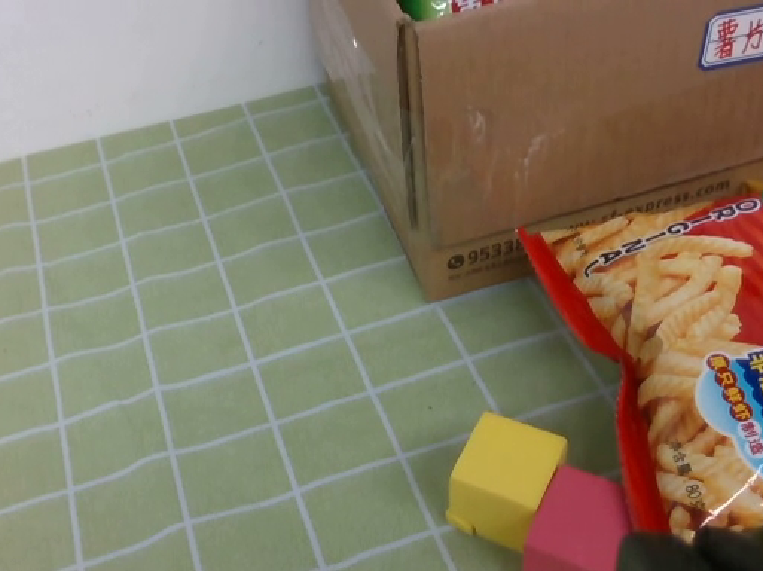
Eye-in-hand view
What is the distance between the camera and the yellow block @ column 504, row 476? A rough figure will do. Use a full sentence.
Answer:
The estimated depth of the yellow block @ column 504, row 476 from the camera is 34 cm.
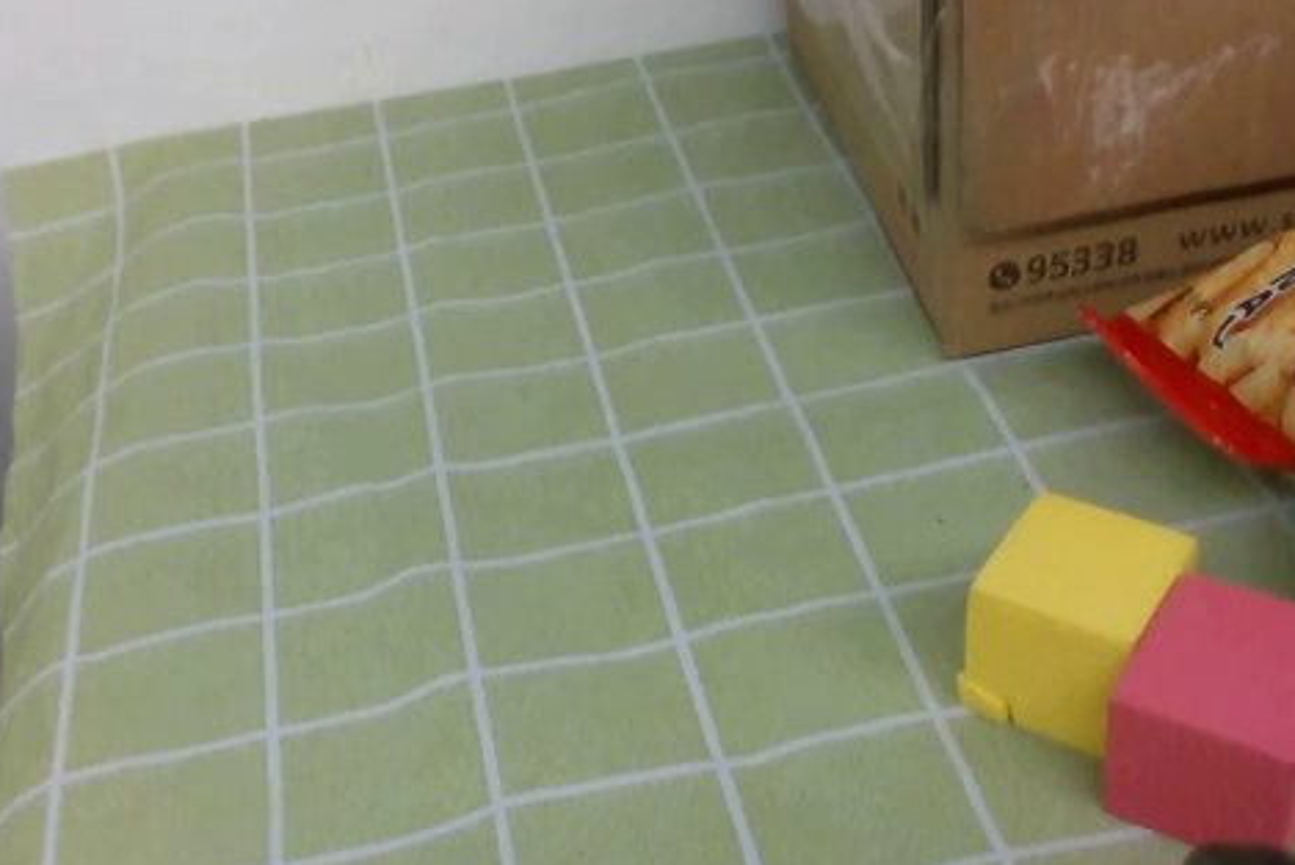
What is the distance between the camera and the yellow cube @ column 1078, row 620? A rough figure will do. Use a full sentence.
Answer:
The estimated depth of the yellow cube @ column 1078, row 620 from the camera is 33 cm.
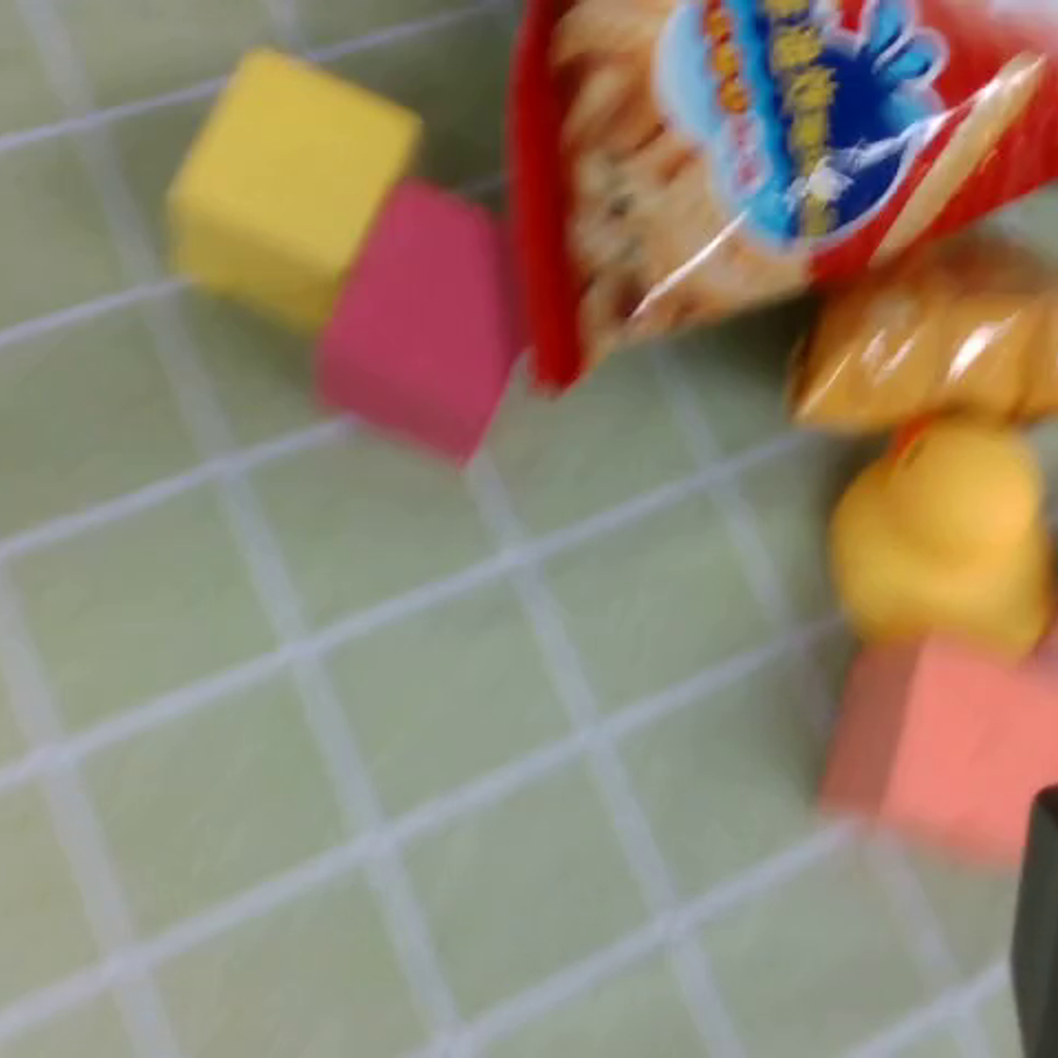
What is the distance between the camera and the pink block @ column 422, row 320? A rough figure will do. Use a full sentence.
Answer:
The estimated depth of the pink block @ column 422, row 320 from the camera is 26 cm.
